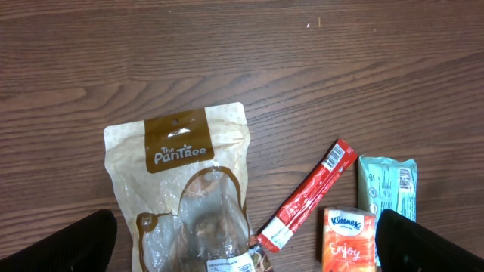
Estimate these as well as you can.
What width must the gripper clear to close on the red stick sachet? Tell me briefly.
Approximately 3.0 centimetres.
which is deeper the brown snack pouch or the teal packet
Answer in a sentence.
The more distant is the teal packet.
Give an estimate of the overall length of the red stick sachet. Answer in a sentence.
I'd guess 15.7 centimetres.
